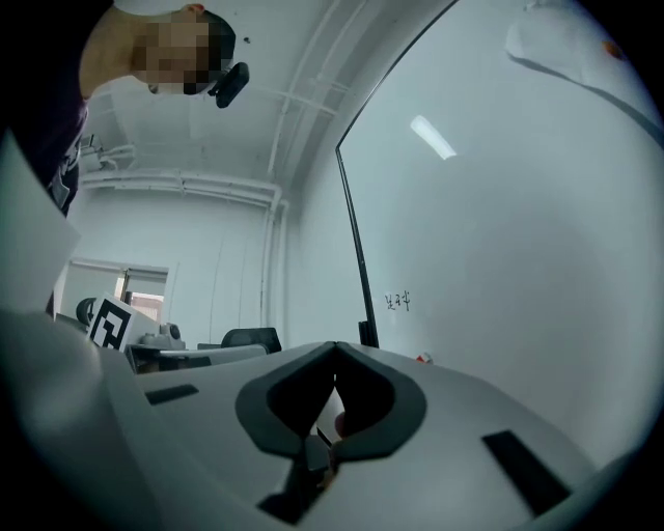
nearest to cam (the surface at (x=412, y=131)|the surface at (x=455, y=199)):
The surface at (x=455, y=199)
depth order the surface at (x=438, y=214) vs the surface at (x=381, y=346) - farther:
The surface at (x=381, y=346)
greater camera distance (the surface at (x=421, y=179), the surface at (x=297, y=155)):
The surface at (x=297, y=155)
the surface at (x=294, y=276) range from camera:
76.1 in
